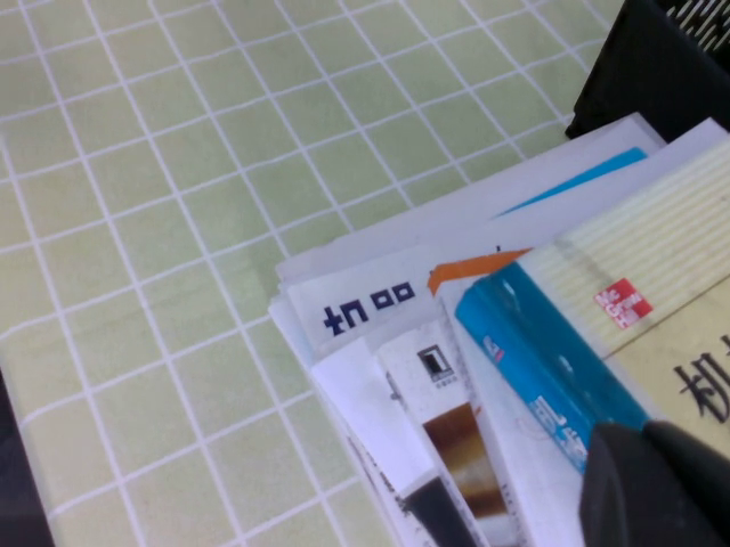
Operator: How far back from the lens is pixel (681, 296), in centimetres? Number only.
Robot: 20.1
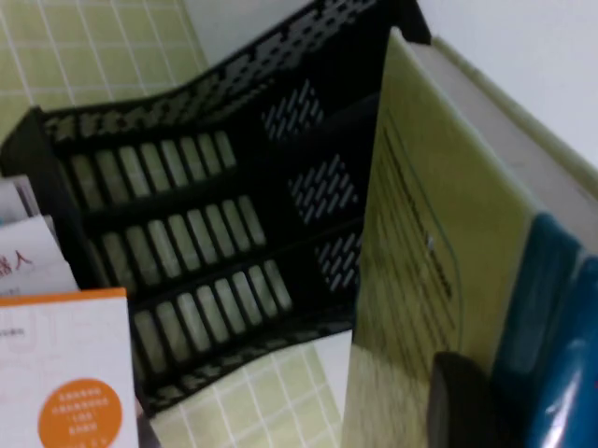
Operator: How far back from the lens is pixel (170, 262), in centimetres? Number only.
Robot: 58.1
